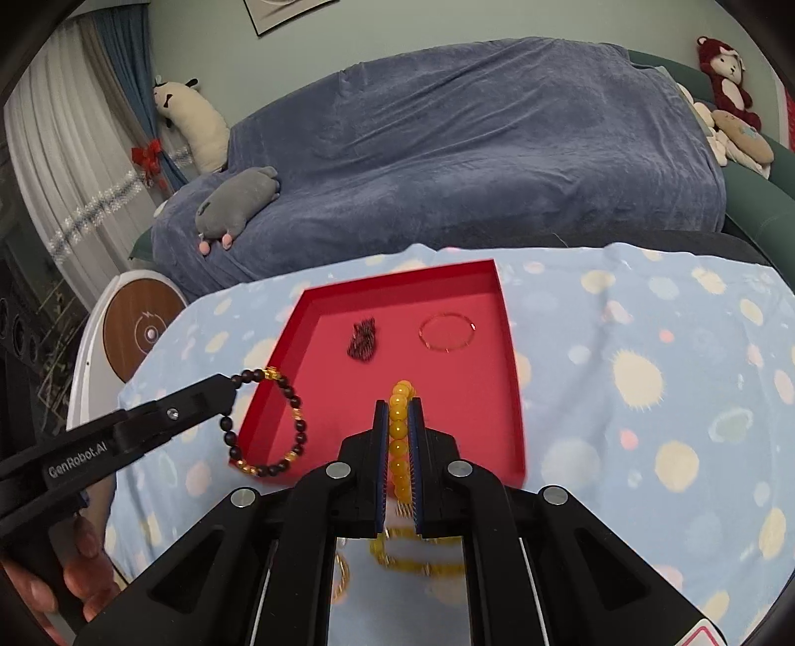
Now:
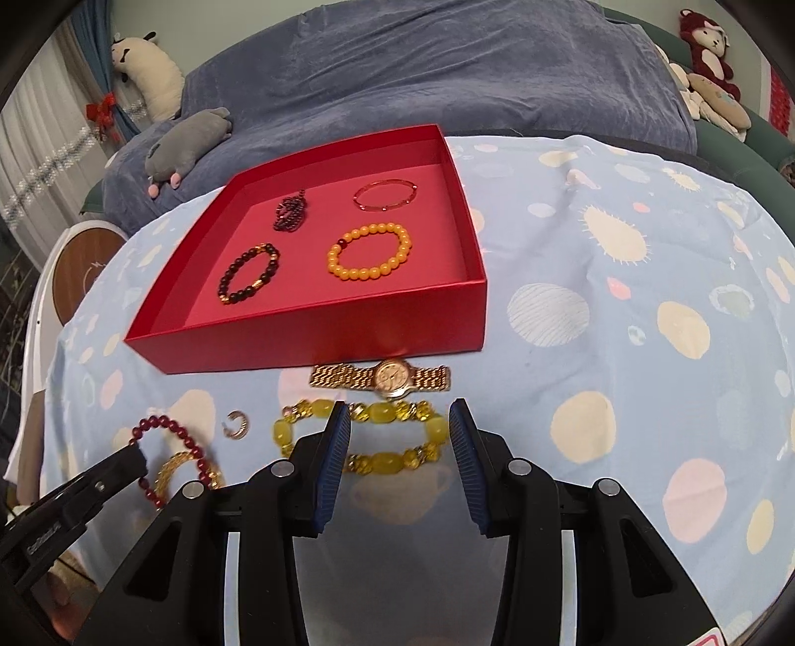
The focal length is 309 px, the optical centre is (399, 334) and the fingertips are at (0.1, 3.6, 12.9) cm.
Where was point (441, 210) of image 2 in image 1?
[495, 357]
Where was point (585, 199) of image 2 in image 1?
[617, 342]
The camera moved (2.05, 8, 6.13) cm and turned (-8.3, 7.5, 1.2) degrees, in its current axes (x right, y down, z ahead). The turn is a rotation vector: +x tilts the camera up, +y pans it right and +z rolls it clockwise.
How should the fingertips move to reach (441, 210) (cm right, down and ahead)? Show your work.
In image 1: (495, 357)
Lens distortion: too large to triangulate
Depth by eye ≈ 23.8 cm
Right of the camera ≈ 3.5 cm
Down from the camera ≈ -10.2 cm
Offset = (right, down, depth) − fingertips = (3.5, -10.2, 23.8) − (0.1, 3.6, 12.9) = (3.4, -13.8, 10.9) cm
Between the fingers? no
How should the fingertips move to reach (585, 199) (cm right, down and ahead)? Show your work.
In image 1: (617, 342)
Lens distortion: too large to triangulate
Depth by eye ≈ 21.0 cm
Right of the camera ≈ 15.8 cm
Down from the camera ≈ -11.5 cm
Offset = (right, down, depth) − fingertips = (15.8, -11.5, 21.0) − (0.1, 3.6, 12.9) = (15.7, -15.1, 8.1) cm
Between the fingers? no
